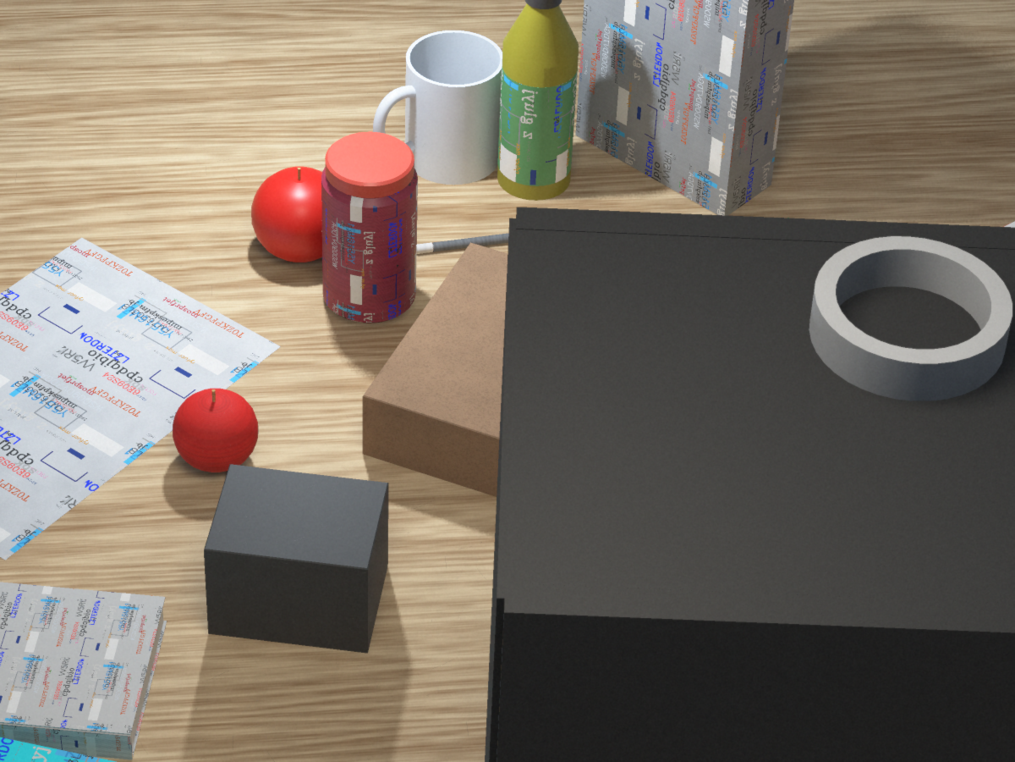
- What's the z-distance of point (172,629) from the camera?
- Relative to the camera, point (172,629) sits at a depth of 6.2 feet.
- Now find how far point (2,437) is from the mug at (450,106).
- The segment joining the mug at (450,106) and point (2,437) has a length of 1.5 feet.
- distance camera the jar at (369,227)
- Relative to the camera, the jar at (369,227) sits at a depth of 6.8 feet.
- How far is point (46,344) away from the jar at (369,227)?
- As the crow flies, point (46,344) to the jar at (369,227) is 0.9 feet.
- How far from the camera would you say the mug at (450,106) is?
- Measured from the camera, the mug at (450,106) is 7.3 feet away.
